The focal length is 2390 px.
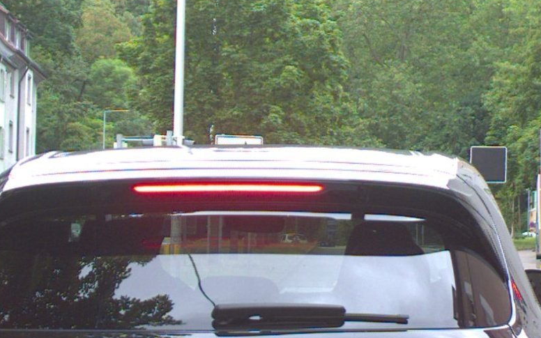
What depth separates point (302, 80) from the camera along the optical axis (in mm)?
61569

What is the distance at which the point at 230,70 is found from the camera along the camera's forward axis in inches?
2406

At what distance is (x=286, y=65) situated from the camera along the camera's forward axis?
62.5 meters

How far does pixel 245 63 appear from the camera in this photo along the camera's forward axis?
62.9m

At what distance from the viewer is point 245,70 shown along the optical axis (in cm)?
6152

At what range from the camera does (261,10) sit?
62221mm
